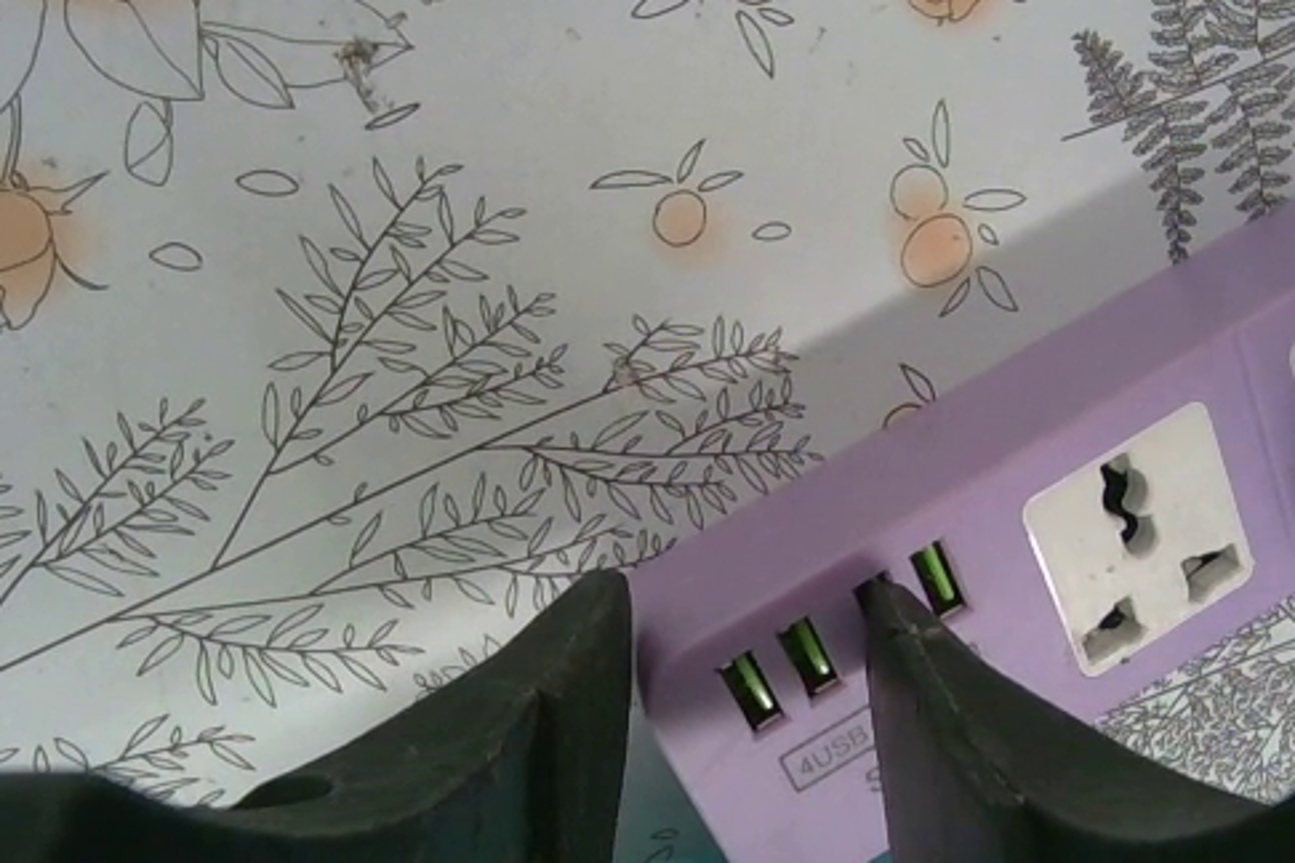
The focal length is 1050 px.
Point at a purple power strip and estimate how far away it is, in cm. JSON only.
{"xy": [784, 789], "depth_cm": 15.2}
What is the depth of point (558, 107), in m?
0.148
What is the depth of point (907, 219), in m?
0.168
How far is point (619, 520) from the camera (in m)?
0.167
